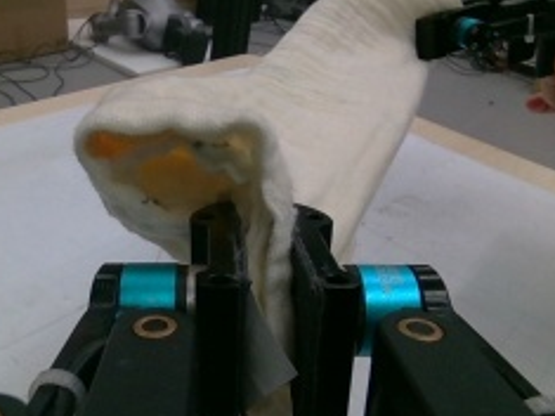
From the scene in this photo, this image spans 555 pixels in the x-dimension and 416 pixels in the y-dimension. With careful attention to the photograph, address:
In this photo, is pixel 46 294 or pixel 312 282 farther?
pixel 46 294

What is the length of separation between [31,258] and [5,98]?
196.4 cm

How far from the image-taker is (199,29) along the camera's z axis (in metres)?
2.475

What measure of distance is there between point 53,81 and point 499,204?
213.0 centimetres

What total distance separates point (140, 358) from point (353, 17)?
0.870ft

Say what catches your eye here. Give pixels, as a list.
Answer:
- cloth [320, 117]

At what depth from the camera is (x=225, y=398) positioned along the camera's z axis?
0.081m

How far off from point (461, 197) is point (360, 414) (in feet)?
0.856

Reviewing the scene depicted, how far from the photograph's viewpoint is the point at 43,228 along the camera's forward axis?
32.5 centimetres

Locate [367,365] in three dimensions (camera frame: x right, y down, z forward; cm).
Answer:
(4.7, 8.5, 28.4)

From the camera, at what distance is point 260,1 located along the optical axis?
12.153ft

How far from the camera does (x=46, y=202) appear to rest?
0.350 m

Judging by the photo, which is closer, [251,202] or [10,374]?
[251,202]

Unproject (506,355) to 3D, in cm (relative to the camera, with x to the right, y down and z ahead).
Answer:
(12.9, 8.5, 31.1)

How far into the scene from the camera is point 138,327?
6.8 cm

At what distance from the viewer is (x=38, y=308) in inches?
10.56

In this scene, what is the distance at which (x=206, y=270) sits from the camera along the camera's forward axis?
0.270 feet

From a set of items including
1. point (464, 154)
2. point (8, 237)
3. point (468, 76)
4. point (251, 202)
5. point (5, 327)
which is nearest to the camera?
point (251, 202)
